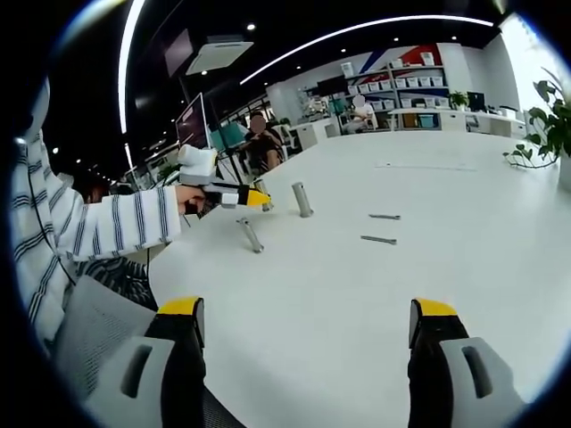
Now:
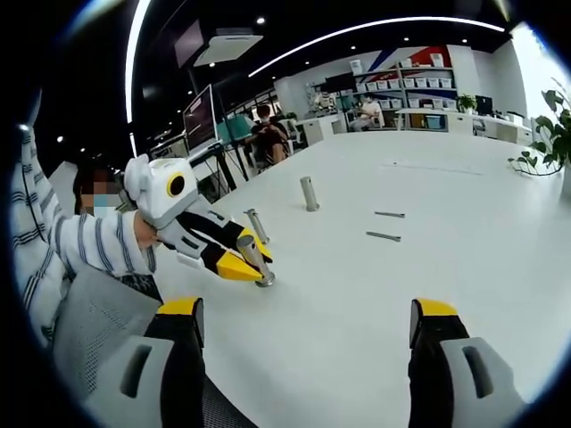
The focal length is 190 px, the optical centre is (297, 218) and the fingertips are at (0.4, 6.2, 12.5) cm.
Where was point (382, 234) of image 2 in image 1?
[377, 238]
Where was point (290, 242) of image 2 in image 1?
[285, 248]
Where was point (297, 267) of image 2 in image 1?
[292, 272]
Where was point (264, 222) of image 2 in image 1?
[257, 230]
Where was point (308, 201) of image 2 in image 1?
[301, 207]
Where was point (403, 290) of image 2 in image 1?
[400, 293]
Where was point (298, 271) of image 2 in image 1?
[293, 277]
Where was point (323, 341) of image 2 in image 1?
[321, 345]
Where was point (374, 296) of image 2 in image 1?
[370, 300]
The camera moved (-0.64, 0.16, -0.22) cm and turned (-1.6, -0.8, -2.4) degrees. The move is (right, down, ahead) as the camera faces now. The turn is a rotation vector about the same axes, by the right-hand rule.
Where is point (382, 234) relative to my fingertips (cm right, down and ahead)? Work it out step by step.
Match in image 1: (377, 238)
Lens distortion: small
Without the rotation = (377, 238) rotated by (1.6, 0.8, 2.4) degrees = (379, 236)
Disparity in x = 379 - 382 = -3 px, too small to triangulate
Depth ~ 25.2 cm
Right of the camera ~ 12.2 cm
Down from the camera ~ 2.2 cm
Offset = (right, down, depth) - fingertips = (12.2, 2.2, 25.2) - (0.4, 6.2, 12.5) = (11.8, -4.0, 12.7) cm
Between the fingers? no
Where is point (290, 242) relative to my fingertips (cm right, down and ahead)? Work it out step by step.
Match in image 1: (285, 248)
Lens distortion: small
Without the rotation = (285, 248) rotated by (1.6, 0.8, 2.4) degrees = (287, 242)
Disparity in x = 287 - 290 = -3 px, too small to triangulate
Depth ~ 30.0 cm
Right of the camera = (x - centre x) * depth / focal length = (290 - 297) * 30.0 / 190 = -1.1 cm
Down from the camera = (y - centre y) * depth / focal length = (242 - 218) * 30.0 / 190 = 3.8 cm
Offset = (right, down, depth) - fingertips = (-1.1, 3.8, 30.0) - (0.4, 6.2, 12.5) = (-1.5, -2.4, 17.5) cm
Between the fingers? no
